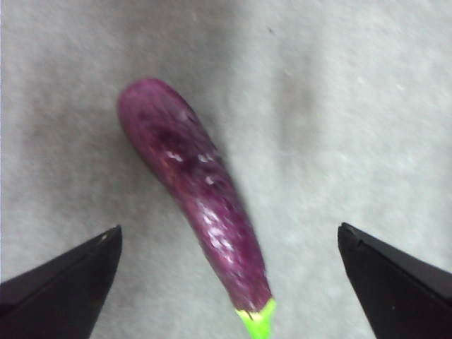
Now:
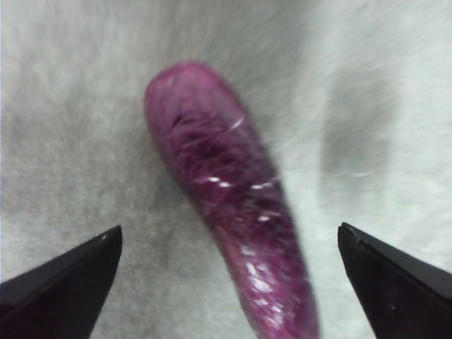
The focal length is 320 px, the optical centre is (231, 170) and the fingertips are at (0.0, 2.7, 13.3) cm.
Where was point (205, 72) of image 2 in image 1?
[158, 83]
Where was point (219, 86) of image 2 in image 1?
[170, 92]
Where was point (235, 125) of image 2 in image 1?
[184, 117]
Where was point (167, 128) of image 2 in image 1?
[137, 128]
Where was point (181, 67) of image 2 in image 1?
[141, 82]
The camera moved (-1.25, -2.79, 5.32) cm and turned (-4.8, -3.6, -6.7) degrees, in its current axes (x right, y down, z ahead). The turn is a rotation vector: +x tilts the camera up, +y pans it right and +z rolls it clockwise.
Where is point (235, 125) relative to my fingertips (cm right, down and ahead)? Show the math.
In image 1: (184, 117)
Lens distortion: small
Corrected for the turn = (184, 117) rotated by (4.8, 3.6, 6.7) degrees = (212, 85)
Disparity in y = 85 - 125 = -40 px
Pixels from centre = 85 - 170 = -85 px
Depth = (focal length * move down - pixels from centre * move ahead) / disparity = (320 * (-2.79) - (-85) * 5.32) / (-40) = (-892.8 - (-452.2)) / (-40) = -440.6 / (-40) = 11.0 cm
Right of the camera = (x - centre x) * depth / focal length = (235 - 231) * 11.0 / 320 = 0.1 cm
Down from the camera = (y - centre y) * depth / focal length = (125 - 170) * 11.0 / 320 = -1.5 cm
From the fingertips = (right, down, depth) - fingertips = (0.1, -1.5, 11.0) - (0.0, 2.7, 13.3) = (0.1, -4.2, -2.3) cm
Between the fingers? no
